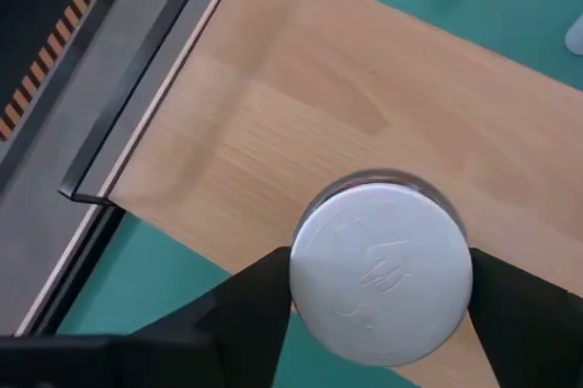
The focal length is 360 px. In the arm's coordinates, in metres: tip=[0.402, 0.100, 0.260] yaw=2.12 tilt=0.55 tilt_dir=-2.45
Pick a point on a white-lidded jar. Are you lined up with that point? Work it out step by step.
White-lidded jar: pixel (381, 287)
Going straight down, the gripper lands at: (378, 262)
Gap right in the image ≈ 0.001 m
Gap up in the image ≈ -0.006 m
Image right, in the arm's axes = (cos(yaw), sin(yaw)) = (cos(2.12), sin(2.12)) = (-0.522, 0.853)
Image up, in the arm's axes = (-sin(yaw), cos(yaw)) = (-0.853, -0.522)
Move = gap right × image right + gap up × image up = 0.001 × (-0.522, 0.853) + (-0.006) × (-0.853, -0.522) = (0.005, 0.004) m
New position = tip + move = (0.402, 0.100) + (0.005, 0.004) = (0.407, 0.104) m
Distance to move = √(0.005² + 0.004²) = 0.006 m
Lined up (within 0.02 m)? 0.006 < 0.02, so yes
